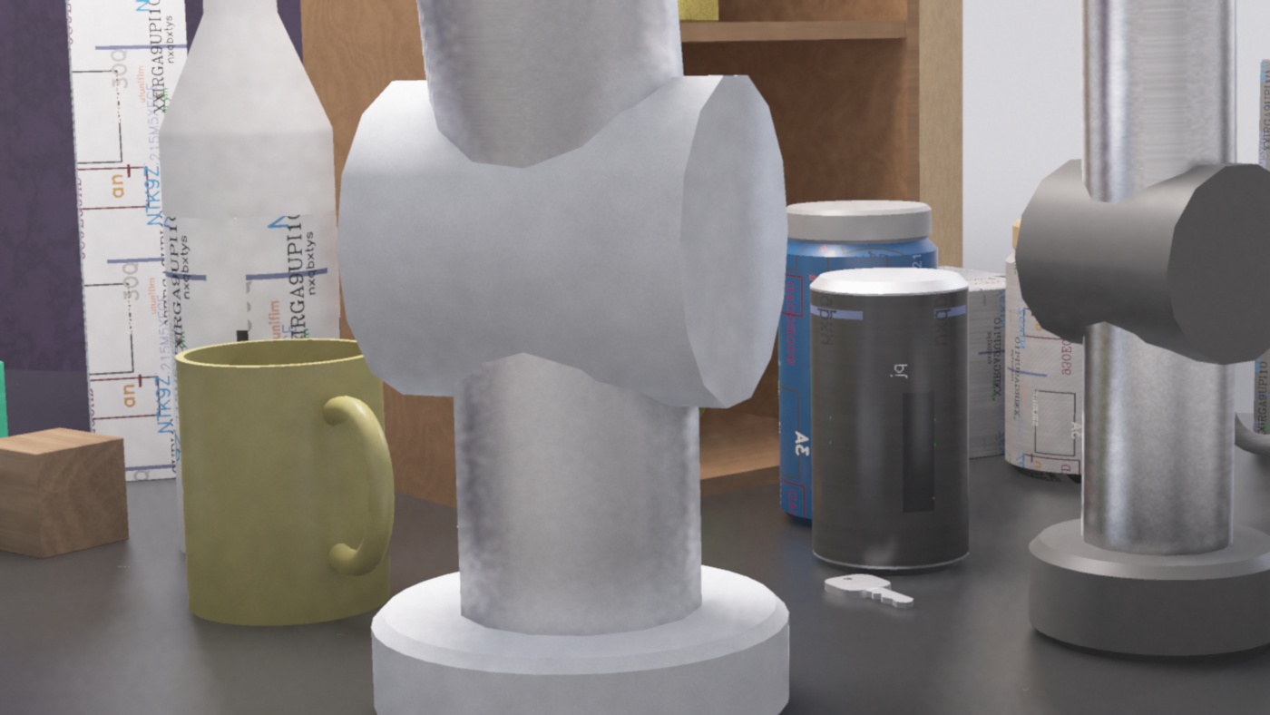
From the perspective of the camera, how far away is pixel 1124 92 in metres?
0.747

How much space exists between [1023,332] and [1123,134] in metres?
0.328

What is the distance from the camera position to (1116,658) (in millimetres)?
760

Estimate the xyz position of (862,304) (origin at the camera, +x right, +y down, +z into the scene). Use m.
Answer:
(0.092, -0.022, 0.871)

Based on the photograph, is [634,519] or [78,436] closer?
[634,519]

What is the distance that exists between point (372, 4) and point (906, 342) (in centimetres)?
34.4

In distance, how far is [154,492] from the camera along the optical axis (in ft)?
3.591

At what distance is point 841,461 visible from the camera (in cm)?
88.5

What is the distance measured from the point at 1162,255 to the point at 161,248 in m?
0.570

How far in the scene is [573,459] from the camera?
668mm

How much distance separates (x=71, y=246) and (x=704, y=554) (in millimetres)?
4018

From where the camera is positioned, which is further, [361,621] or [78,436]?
[78,436]

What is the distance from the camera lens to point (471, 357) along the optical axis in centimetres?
67.4

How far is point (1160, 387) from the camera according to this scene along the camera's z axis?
75.7 cm

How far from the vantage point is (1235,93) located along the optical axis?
0.760m

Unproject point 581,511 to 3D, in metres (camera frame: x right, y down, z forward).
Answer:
(-0.017, 0.048, 0.670)
